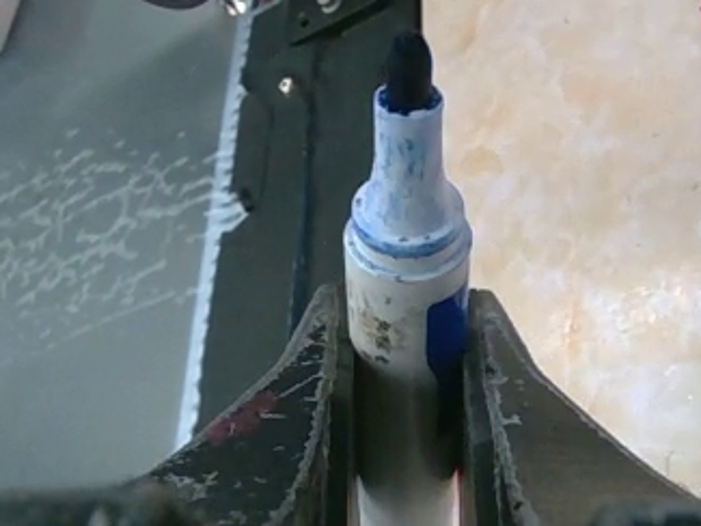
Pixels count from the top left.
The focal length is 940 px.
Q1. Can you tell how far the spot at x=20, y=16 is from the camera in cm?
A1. 80.3 cm

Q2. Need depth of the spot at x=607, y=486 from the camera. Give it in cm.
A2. 7.6 cm

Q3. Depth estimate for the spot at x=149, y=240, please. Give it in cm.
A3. 52.4 cm

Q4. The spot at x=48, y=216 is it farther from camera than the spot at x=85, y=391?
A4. Yes

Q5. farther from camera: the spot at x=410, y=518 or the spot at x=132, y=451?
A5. The spot at x=132, y=451

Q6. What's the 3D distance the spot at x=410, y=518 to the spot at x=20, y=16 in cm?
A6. 77.6 cm

